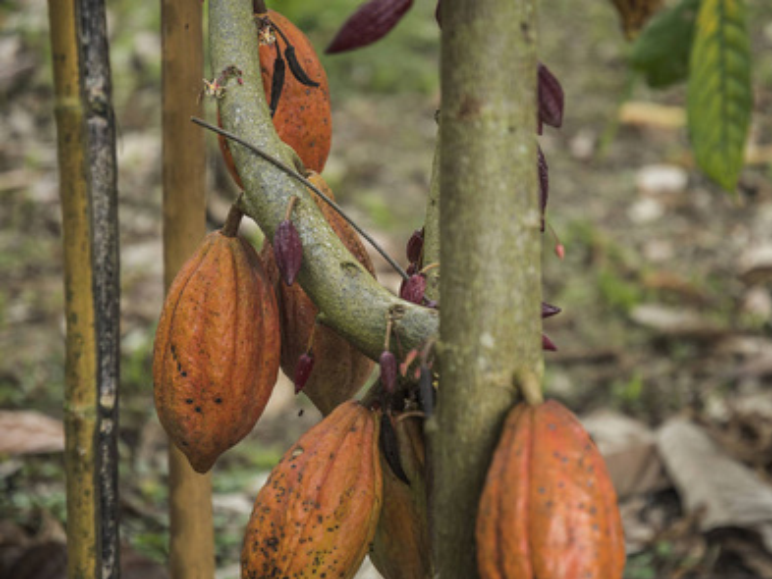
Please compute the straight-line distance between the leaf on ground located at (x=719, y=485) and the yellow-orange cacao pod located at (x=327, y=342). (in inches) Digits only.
43
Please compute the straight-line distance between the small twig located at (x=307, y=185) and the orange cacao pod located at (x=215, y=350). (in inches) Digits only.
5
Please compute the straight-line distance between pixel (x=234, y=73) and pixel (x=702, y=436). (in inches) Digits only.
53
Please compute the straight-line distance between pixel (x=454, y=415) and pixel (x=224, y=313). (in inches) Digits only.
9
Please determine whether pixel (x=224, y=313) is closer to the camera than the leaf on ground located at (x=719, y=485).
yes
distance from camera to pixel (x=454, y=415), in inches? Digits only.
37
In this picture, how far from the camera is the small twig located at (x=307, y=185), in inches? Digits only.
41
